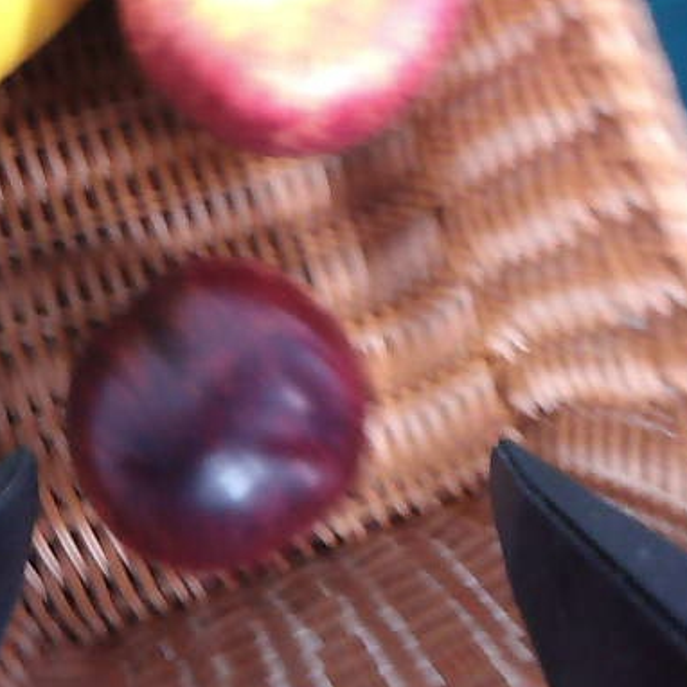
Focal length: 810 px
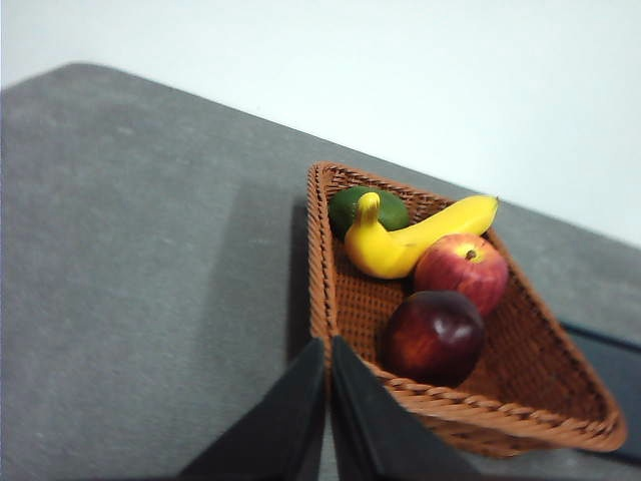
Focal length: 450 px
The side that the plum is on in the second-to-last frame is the left.
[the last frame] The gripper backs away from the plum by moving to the left.
